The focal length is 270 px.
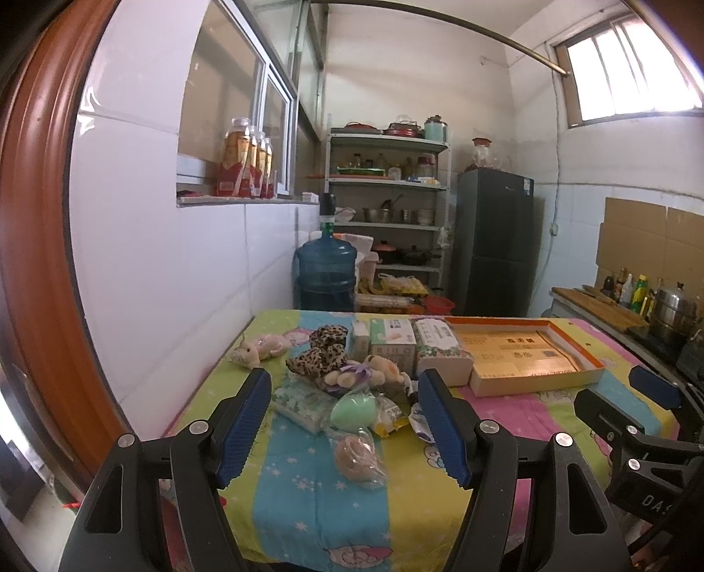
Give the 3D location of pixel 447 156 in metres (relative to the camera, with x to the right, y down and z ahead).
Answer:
(0.875, -1.263, 2.020)

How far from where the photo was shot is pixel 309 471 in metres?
0.239

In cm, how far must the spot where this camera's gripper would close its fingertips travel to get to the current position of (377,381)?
19.0

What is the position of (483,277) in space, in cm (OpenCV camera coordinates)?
(112.7, -19.3, 203.9)

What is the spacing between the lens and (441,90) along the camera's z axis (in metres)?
1.970

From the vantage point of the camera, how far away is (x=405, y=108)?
2054 millimetres

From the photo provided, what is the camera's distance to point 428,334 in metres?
0.419

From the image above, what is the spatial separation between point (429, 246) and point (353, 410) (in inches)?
94.10

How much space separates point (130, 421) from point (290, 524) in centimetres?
20.6

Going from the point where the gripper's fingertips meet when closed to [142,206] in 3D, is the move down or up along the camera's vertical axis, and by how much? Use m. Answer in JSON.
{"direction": "up", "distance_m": 0.143}

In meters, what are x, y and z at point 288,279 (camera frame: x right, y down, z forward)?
(-0.232, -0.084, 1.056)

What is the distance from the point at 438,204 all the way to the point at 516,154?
115.4 centimetres

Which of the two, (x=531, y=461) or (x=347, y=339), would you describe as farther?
(x=347, y=339)

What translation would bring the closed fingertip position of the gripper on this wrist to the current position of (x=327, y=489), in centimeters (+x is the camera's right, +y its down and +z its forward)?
(-1.9, 14.9, 8.7)

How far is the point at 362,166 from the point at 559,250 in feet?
6.102

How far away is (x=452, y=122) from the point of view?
208.2cm

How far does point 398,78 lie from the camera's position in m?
1.947

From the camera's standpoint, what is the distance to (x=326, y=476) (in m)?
0.235

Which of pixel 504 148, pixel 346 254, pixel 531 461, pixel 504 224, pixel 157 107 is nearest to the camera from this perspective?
pixel 531 461

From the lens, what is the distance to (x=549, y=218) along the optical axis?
5.852 feet

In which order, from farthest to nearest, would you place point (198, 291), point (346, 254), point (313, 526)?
1. point (346, 254)
2. point (198, 291)
3. point (313, 526)

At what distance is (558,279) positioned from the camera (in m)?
1.736

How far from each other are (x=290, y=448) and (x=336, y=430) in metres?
0.067

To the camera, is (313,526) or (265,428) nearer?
(313,526)

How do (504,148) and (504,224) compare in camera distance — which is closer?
(504,224)

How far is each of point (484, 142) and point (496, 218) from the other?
793 millimetres

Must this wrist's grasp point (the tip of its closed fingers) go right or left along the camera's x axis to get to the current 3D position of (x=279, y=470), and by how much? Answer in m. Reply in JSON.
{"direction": "left", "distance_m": 0.070}
